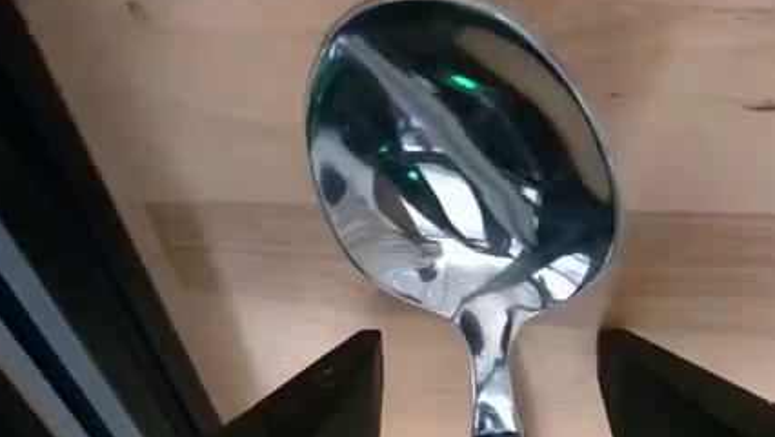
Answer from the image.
- the spoon at (464, 155) vert. offset from the gripper's centerline, wrist cam: up by 4.0 centimeters
- the spoon at (464, 155) L-R distance from jaws: left by 0.7 centimeters
- the black frame rail at (19, 283) lateral offset from the fingertips: left by 8.8 centimeters
